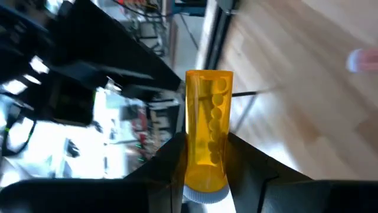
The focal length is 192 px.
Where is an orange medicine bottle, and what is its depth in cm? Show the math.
Location: (206, 123)
Opposite edges: (186, 135), (227, 136)
Apparent size = sqrt((227 - 186)^2 + (136 - 135)^2) = 41 px
Actual size ≈ 2.1 cm
Depth = focal length * actual size / apparent size = 192 * 2.1 / 41 = 9.8 cm
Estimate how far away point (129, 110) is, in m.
4.566
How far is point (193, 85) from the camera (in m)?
0.095
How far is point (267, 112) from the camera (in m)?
0.414
